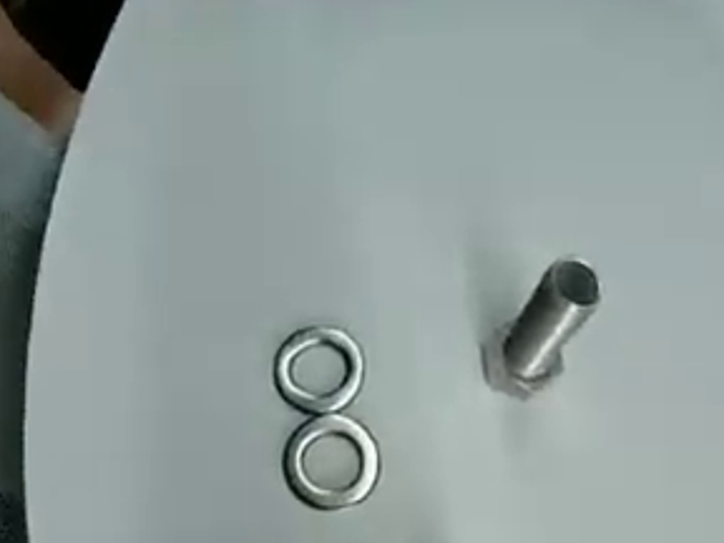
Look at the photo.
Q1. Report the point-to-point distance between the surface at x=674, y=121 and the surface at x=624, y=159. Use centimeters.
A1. around 6.7cm

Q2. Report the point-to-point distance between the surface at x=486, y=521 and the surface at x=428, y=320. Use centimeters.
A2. around 8.4cm

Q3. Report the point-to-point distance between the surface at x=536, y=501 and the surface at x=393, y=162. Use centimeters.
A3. around 17.1cm

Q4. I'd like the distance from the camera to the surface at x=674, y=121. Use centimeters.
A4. around 29.3cm

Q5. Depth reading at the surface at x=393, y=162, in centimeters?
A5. around 26.1cm

